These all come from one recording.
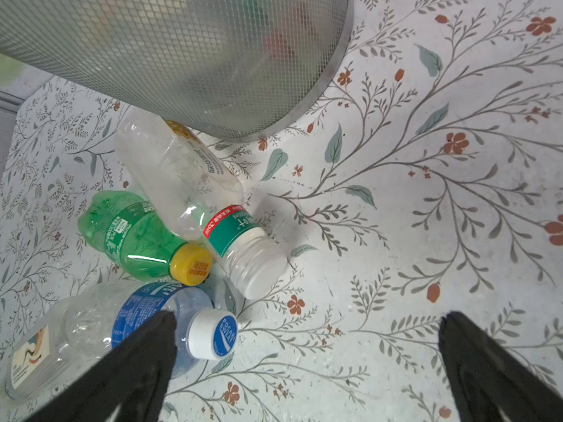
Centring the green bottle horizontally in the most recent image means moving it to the right.
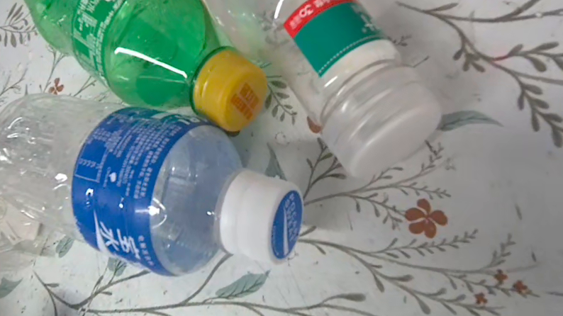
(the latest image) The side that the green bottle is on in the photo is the left.
